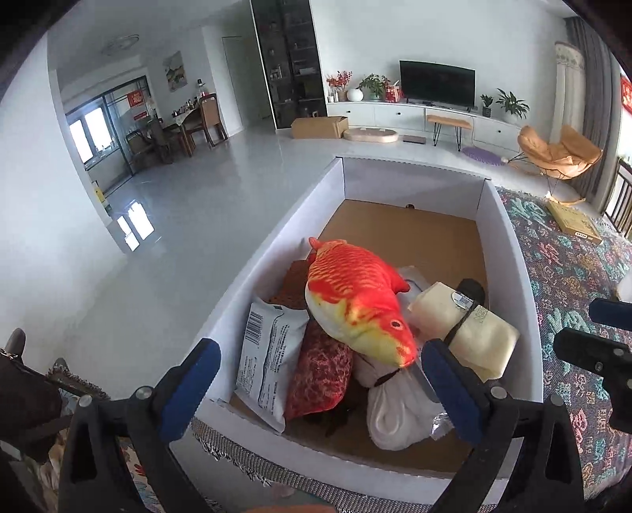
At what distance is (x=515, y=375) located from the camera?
170 mm

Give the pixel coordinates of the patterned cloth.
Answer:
[569, 284]

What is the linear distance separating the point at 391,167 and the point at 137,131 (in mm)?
5018

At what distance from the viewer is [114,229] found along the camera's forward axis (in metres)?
2.066

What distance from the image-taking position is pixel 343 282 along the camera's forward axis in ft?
0.747

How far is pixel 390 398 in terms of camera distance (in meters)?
0.194

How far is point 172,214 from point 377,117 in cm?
246.9

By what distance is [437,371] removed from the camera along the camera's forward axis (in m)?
0.084

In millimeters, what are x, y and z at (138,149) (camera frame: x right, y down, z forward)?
(-3305, -2239, 3113)

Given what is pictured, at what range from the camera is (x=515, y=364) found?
17.7 cm

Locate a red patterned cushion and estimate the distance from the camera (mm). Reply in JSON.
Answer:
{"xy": [320, 375], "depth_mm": 208}

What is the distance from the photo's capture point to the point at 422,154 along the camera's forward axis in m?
1.961

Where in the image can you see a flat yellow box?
(573, 221)

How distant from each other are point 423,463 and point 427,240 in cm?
33.6

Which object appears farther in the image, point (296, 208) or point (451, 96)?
point (451, 96)

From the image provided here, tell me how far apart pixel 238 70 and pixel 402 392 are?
4.652 metres

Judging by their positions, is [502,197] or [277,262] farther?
[502,197]

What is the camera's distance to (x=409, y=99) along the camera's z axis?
2161 mm

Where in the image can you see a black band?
(456, 329)

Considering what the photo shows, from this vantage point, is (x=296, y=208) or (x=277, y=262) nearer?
(x=277, y=262)

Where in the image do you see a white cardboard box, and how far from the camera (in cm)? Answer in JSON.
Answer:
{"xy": [273, 253], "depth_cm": 31.4}

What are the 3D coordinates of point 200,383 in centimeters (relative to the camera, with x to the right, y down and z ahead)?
(-4.6, 4.3, 7.9)

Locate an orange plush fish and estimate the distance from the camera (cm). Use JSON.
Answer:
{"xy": [356, 300], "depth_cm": 21.0}
